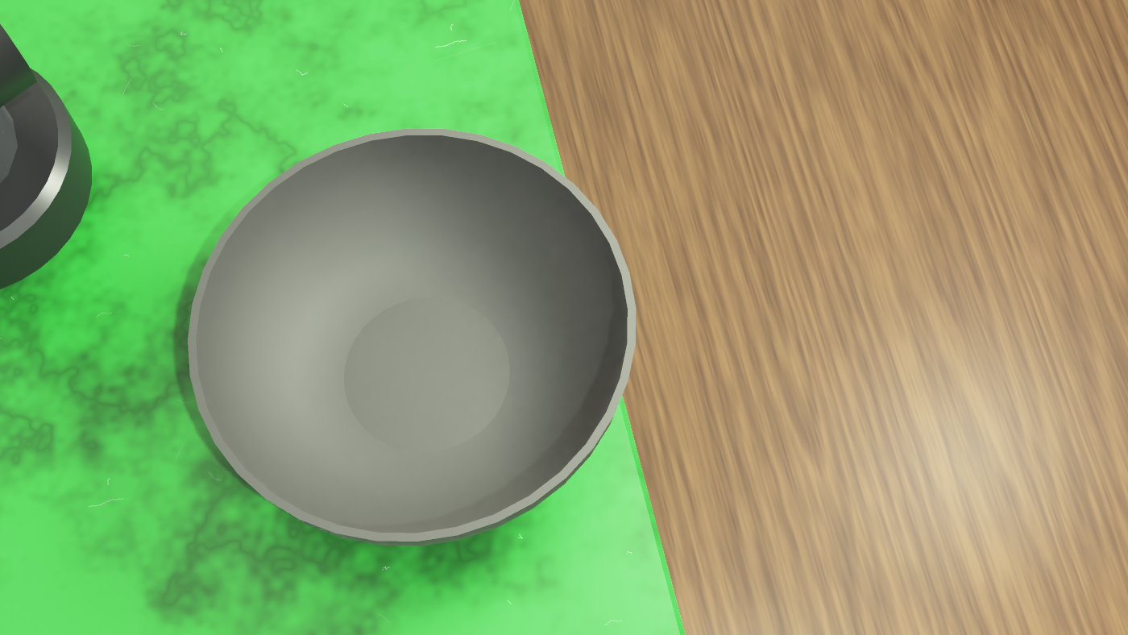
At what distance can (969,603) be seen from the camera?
1479mm

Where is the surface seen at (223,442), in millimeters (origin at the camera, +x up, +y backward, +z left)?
(-43, -583, 118)

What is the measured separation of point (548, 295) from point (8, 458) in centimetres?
21.5

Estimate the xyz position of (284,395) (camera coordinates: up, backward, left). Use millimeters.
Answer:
(-29, -632, 106)

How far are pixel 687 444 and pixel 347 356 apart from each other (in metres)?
0.929

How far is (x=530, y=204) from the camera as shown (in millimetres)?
640

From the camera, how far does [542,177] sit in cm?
62.6

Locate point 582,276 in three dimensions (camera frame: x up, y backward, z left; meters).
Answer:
(0.015, -0.632, -0.007)

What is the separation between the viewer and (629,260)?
64.00 inches

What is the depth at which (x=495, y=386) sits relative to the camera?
0.639 meters

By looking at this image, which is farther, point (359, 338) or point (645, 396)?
point (645, 396)

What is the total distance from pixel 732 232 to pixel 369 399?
1.029 metres

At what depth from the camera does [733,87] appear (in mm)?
1699

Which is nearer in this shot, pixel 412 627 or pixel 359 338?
pixel 412 627

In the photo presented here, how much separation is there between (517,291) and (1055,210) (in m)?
1.100

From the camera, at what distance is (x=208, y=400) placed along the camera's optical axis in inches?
23.36

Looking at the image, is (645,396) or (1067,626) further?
(645,396)

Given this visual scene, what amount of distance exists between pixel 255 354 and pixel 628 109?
3.612 feet

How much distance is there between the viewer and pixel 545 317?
64.4 cm

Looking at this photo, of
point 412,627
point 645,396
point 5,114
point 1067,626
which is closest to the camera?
point 412,627

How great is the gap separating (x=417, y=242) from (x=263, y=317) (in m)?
0.067

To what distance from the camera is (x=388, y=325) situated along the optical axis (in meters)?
0.651

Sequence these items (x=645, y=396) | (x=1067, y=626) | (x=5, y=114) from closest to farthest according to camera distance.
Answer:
(x=5, y=114) → (x=1067, y=626) → (x=645, y=396)
